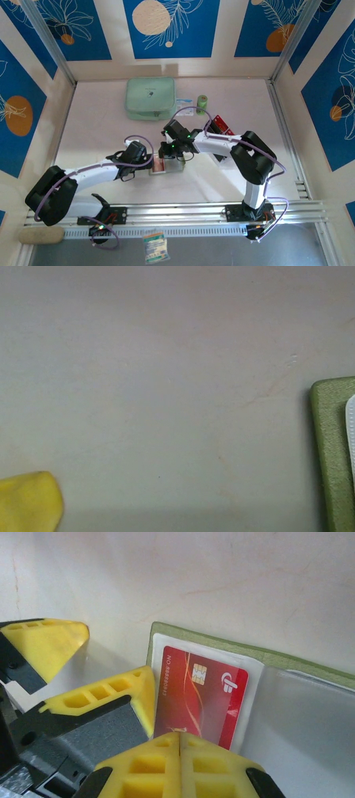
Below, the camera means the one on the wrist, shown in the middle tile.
The side of the gripper that the card holder at 326,440 is on is the right.
The approach-axis offset between the TCP and the card holder at 326,440 is 1.2 centimeters.
